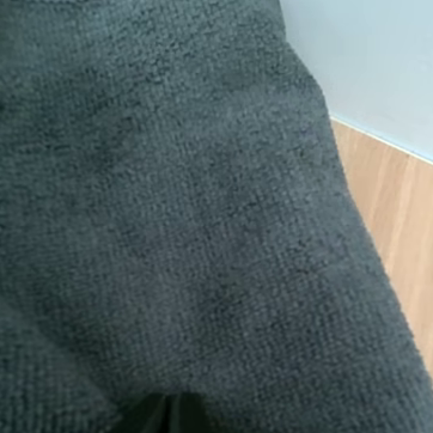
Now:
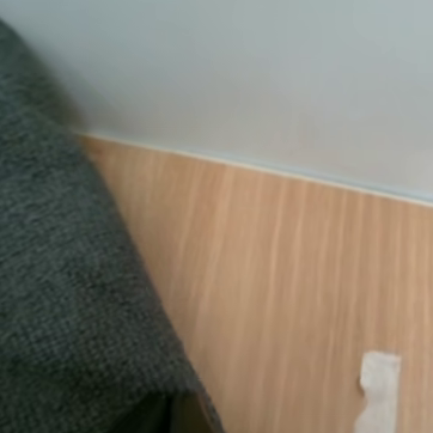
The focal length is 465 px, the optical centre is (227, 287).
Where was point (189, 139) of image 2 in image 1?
[384, 127]
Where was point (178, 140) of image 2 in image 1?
[373, 126]
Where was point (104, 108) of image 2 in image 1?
[324, 83]
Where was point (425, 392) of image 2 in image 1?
out of view
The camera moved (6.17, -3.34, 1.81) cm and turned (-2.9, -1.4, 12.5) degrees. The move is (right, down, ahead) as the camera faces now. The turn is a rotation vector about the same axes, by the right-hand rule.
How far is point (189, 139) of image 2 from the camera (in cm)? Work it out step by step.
Same point in image 1: (384, 127)
Lens distortion: small
With the camera's turn undone = (384, 127) rotated by (2.9, 1.4, -12.5) degrees = (358, 66)
Shift in x = 358 − 189 = 169 px
Pixels from centre = 358 − 227 = 131 px
Depth = (focal length × move right − pixels from centre × move ahead) / shift = (465 × 6.17 − 131 × 1.81) / 169 = (2869.05 − 237.11) / 169 = 2631.94 / 169 = 15.6 cm
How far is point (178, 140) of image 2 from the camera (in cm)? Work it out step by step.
Same point in image 1: (373, 126)
Lens distortion: small
With the camera's turn undone = (373, 126) rotated by (2.9, 1.4, -12.5) degrees = (347, 68)
Shift in x = 347 − 178 = 169 px
Pixels from centre = 347 − 227 = 120 px
Depth = (focal length × move right − pixels from centre × move ahead) / shift = (465 × 6.17 − 120 × 1.81) / 169 = (2869.05 − 217.2) / 169 = 2651.85 / 169 = 15.7 cm
